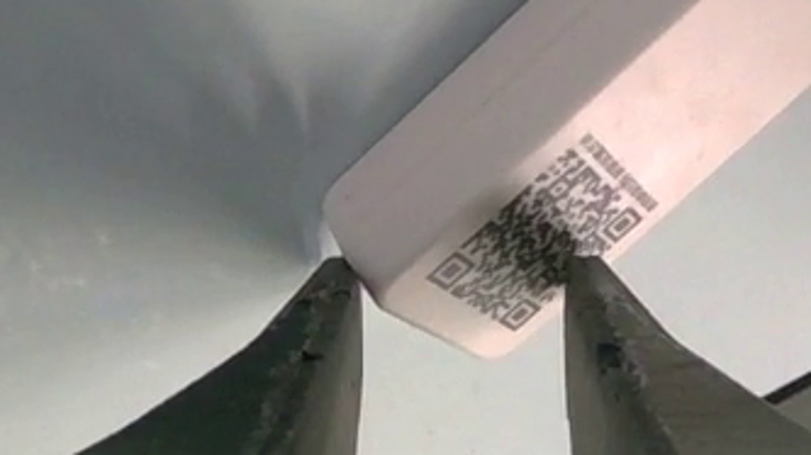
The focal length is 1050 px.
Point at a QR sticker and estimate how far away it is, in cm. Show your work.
Pixel: (578, 210)
Endpoints: (471, 305), (623, 168)
Apparent size = sqrt((623 - 471)^2 + (305 - 168)^2) = 205 px
Physical size: about 2.8 cm
Distance = focal length * physical size / apparent size = 1050 * 2.8 / 205 = 14.3 cm
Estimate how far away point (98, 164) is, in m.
0.12
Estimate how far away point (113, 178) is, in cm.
12.5
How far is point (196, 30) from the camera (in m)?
0.12
